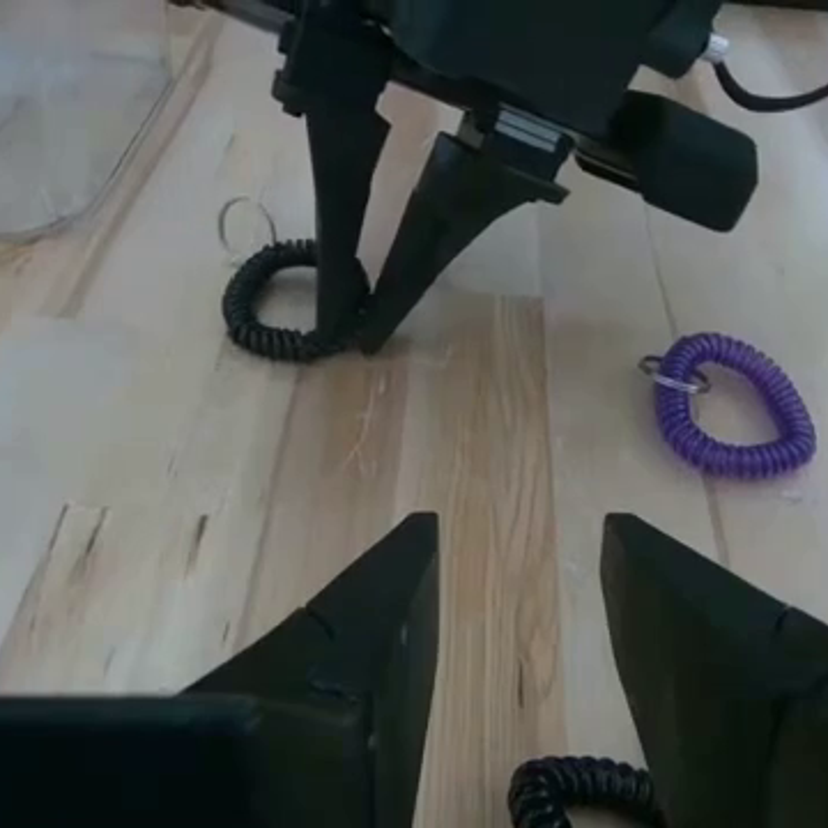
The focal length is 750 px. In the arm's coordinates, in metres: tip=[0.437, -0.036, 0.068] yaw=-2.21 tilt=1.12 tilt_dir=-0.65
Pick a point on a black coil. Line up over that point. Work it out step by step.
Black coil: pixel (557, 783)
Going straight down, the gripper lands at: (499, 745)
Error right in the image ≈ 0.011 m
Error up in the image ≈ -0.011 m
Image right, in the arm's axes = (cos(yaw), sin(yaw)) = (cos(-2.21), sin(-2.21)) = (-0.597, -0.803)
Image up, in the arm's axes = (-sin(yaw), cos(yaw)) = (0.803, -0.597)
Move = error right × image right + error up × image up = 0.011 × (-0.597, -0.803) + (-0.011) × (0.803, -0.597) = (-0.015, -0.002) m
Target = tip + move = (0.437, -0.036) + (-0.015, -0.002) = (0.422, -0.038) m
Length of the move = √((-0.015)² + (-0.002)²) = 0.015 m
Lined up before the move (within 0.02 m)? 0.015 < 0.02, so yes
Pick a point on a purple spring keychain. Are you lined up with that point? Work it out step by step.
Purple spring keychain: pixel (762, 461)
Going straight down, the gripper lands at: (499, 745)
Error right in the image ≈ 0.077 m
Error up in the image ≈ 0.077 m
Image right, in the arm's axes = (cos(yaw), sin(yaw)) = (cos(-2.21), sin(-2.21)) = (-0.597, -0.803)
Image up, in the arm's axes = (-sin(yaw), cos(yaw)) = (0.803, -0.597)
Move = error right × image right + error up × image up = 0.077 × (-0.597, -0.803) + 0.077 × (0.803, -0.597) = (0.016, -0.108) m
Target = tip + move = (0.437, -0.036) + (0.016, -0.108) = (0.453, -0.144) m
Length of the move = √(0.016² + (-0.108)²) = 0.109 m
Lined up (within 0.02 m)? 0.109 ≥ 0.02, so no
